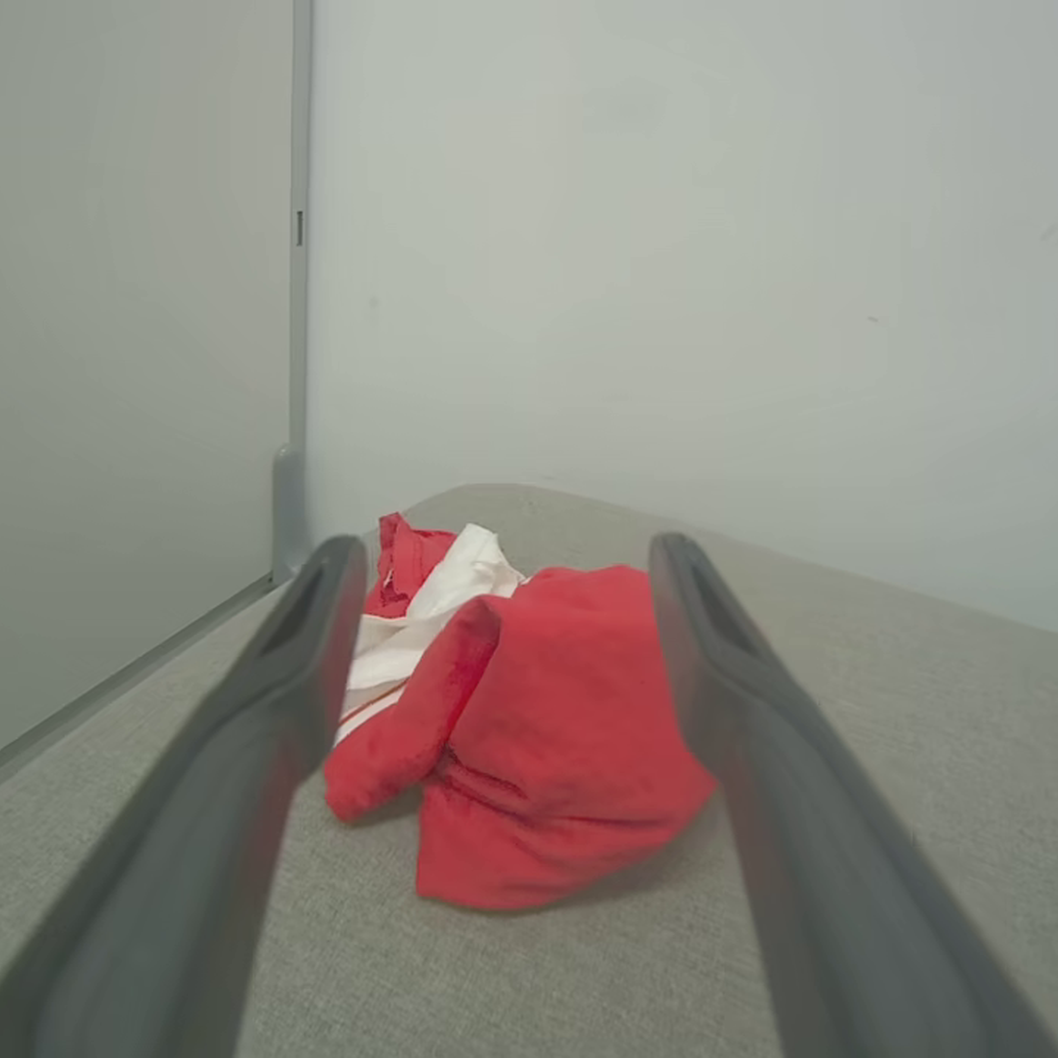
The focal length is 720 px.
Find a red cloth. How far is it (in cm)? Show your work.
Position in the image: (532, 732)
Edge pixels: (456, 615), (570, 890)
Apparent span = √((570 - 456)² + (890 - 615)²) = 298 px
Real span ≈ 10.0 cm
Depth = focal length · real span / apparent span = 720 · 10.0 / 298 = 24.2 cm
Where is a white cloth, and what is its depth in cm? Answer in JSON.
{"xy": [473, 570], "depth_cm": 32.8}
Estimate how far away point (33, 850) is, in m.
0.25
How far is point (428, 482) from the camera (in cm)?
86.2
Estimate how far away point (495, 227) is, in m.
0.72
